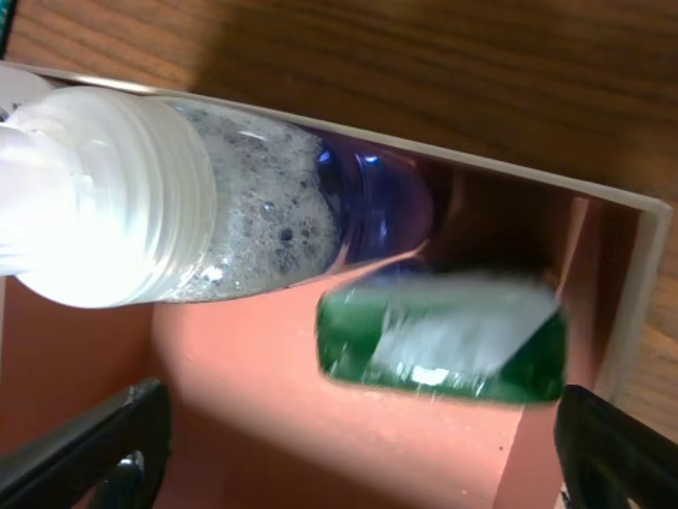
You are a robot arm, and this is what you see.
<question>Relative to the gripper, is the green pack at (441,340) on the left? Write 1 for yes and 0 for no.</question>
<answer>0</answer>
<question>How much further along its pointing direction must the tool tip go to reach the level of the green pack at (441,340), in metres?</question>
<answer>0.011 metres.</answer>
